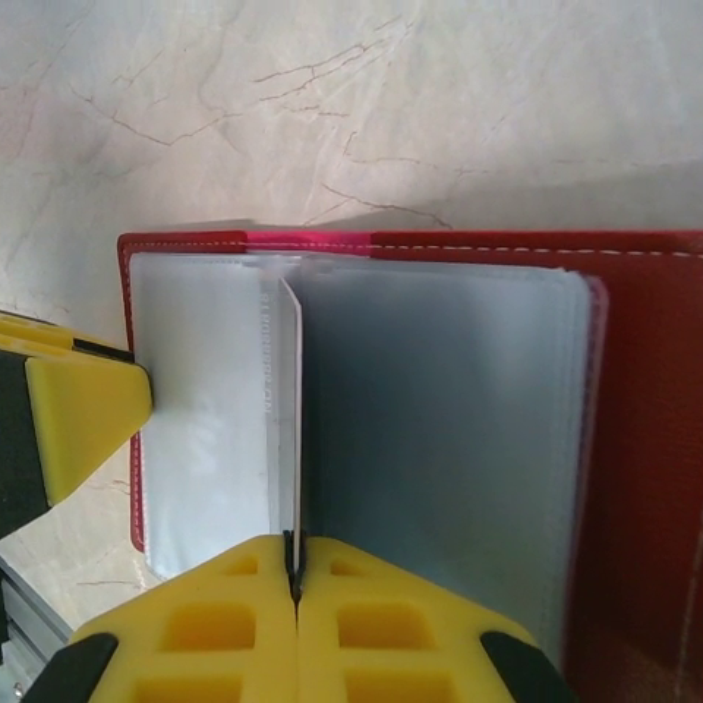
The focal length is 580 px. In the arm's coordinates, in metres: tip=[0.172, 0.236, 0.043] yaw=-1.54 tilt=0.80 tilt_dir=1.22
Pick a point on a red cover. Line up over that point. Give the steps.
Red cover: at (677, 435)
Where the gripper would land: (390, 515)
Offset right in the image ≈ 0.044 m
Offset up in the image ≈ 0.026 m
Image right, in the arm's axes = (cos(yaw), sin(yaw)) = (cos(-1.54), sin(-1.54)) = (0.031, -1.000)
Image up, in the arm's axes = (-sin(yaw), cos(yaw)) = (1.000, 0.031)
Move = offset right × image right + offset up × image up = 0.044 × (0.031, -1.000) + 0.026 × (1.000, 0.031) = (0.027, -0.043) m
New position = tip + move = (0.172, 0.236) + (0.027, -0.043) = (0.199, 0.193) m
Length of the move = √(0.027² + (-0.043)²) = 0.051 m
Lined up before moving (within 0.02 m)? 0.051 ≥ 0.02, so no
